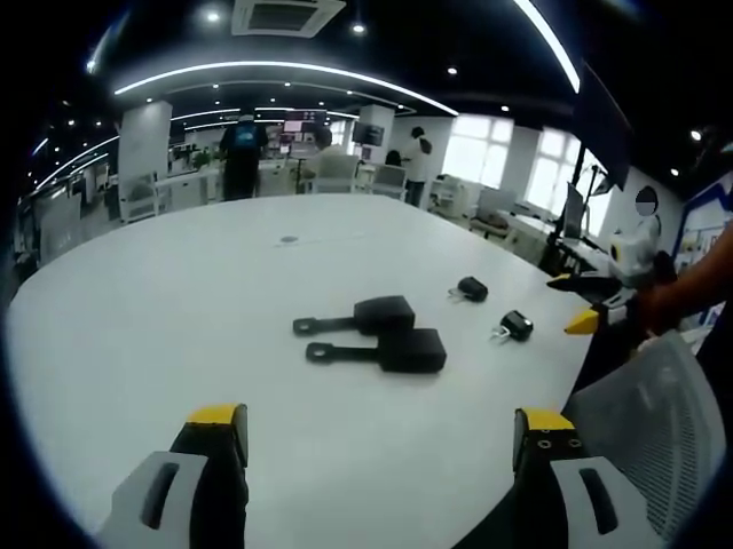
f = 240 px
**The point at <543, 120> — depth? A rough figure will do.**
The scene depth at the point at <543, 120> is 10 feet.

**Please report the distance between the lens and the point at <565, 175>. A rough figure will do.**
The picture puts the point at <565, 175> at a depth of 11 feet.

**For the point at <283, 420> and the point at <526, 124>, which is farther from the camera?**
Of the two, the point at <283, 420> and the point at <526, 124>, the farther is the point at <526, 124>.

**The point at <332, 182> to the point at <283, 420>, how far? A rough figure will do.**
distance from the point at <332, 182> to the point at <283, 420> is roughly 9 feet

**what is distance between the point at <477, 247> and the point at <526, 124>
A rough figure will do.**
distance from the point at <477, 247> to the point at <526, 124> is roughly 17 feet

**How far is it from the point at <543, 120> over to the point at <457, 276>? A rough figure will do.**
Taking depth into account, the point at <543, 120> and the point at <457, 276> are 18 feet apart.

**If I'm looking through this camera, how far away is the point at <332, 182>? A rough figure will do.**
The camera sees the point at <332, 182> at a depth of 9 feet.

